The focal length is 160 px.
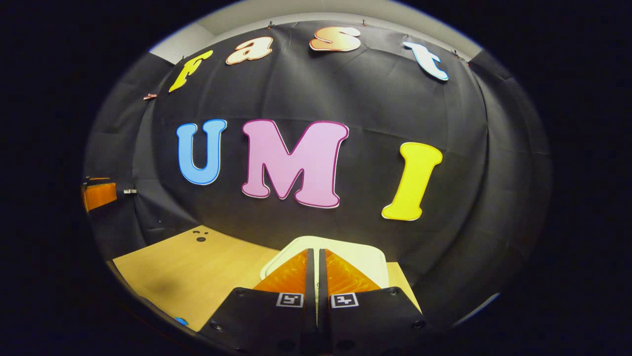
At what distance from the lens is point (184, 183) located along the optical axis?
58.4cm

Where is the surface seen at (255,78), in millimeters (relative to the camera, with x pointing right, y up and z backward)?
(-228, 439, -428)

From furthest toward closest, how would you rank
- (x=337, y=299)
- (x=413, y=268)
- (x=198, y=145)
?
(x=413, y=268) > (x=198, y=145) > (x=337, y=299)

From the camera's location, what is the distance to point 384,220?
0.506 meters

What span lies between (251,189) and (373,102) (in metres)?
0.536

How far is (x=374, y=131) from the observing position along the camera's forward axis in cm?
42.9

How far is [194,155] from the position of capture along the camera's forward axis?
1.681 feet

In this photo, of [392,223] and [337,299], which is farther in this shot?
[392,223]

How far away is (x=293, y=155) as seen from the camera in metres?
0.488

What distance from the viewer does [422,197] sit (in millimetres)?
451

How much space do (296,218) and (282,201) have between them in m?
0.087

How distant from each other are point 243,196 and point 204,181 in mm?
204

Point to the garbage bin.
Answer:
(368,257)

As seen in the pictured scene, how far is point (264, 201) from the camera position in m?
0.559

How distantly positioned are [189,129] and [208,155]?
0.609 feet

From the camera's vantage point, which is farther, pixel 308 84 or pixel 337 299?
pixel 308 84

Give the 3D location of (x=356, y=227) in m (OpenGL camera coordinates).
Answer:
(0.143, -0.180, -0.535)

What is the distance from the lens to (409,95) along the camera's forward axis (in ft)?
1.212
